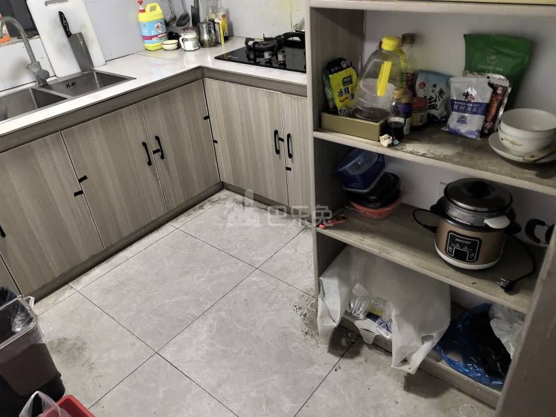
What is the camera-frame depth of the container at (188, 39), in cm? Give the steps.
Edges: (189, 27), (189, 51)
Actual span parallel to the image plane: about 14.2 cm
Span in pixels = 51 - 27 = 24 px
Focal length: about 430 px
Depth = focal length * actual span / span in pixels = 430 * 14.2 / 24 = 254.4 cm
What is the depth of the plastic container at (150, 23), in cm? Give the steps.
Edges: (147, 3), (158, 50)
Actual span parallel to the image plane: about 29.5 cm
Span in pixels = sqrt((158 - 147)^2 + (50 - 3)^2) = 48 px
Depth = focal length * actual span / span in pixels = 430 * 29.5 / 48 = 264.3 cm
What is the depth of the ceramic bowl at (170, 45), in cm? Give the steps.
Edges: (161, 45), (179, 44)
Actual span parallel to the image plane: about 11.0 cm
Span in pixels = sqrt((179 - 161)^2 + (45 - 44)^2) = 18 px
Depth = focal length * actual span / span in pixels = 430 * 11.0 / 18 = 262.8 cm
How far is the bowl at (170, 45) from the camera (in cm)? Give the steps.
Edges: (161, 45), (179, 44)
Actual span parallel to the image plane: about 11.0 cm
Span in pixels = sqrt((179 - 161)^2 + (45 - 44)^2) = 18 px
Depth = focal length * actual span / span in pixels = 430 * 11.0 / 18 = 262.8 cm
